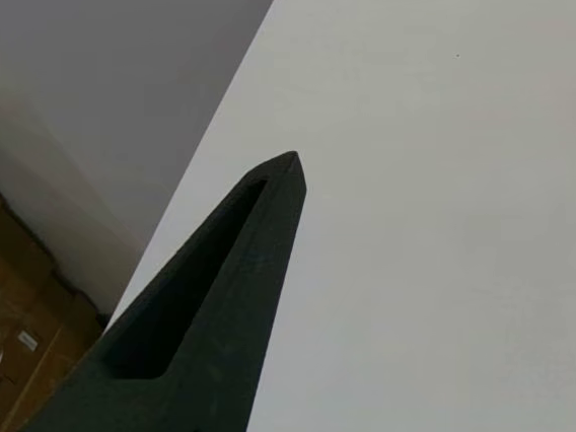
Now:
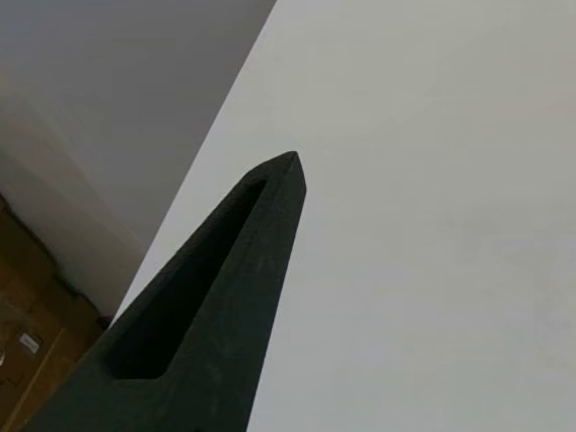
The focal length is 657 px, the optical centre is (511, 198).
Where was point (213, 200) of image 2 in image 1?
[211, 199]
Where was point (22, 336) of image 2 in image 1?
[21, 333]
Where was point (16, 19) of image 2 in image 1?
[13, 16]
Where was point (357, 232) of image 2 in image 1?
[356, 232]
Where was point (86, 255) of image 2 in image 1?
[85, 252]
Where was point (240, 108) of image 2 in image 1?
[238, 106]
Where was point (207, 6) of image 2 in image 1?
[205, 3]
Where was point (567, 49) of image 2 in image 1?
[567, 47]
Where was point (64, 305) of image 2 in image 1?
[62, 303]
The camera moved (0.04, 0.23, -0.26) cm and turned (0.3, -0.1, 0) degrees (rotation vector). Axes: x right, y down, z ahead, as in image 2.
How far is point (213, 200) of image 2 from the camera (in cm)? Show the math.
Match in image 1: (211, 199)
Lens distortion: small
With the camera's turn undone = (211, 199) rotated by (-0.3, 0.1, 0) degrees = (212, 202)
Shift in y = 202 − 200 = 2 px, too small to triangulate
Depth ≈ 43.7 cm
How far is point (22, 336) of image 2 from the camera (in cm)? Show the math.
Match in image 1: (21, 333)
Lens distortion: too large to triangulate
Depth ≈ 100.8 cm
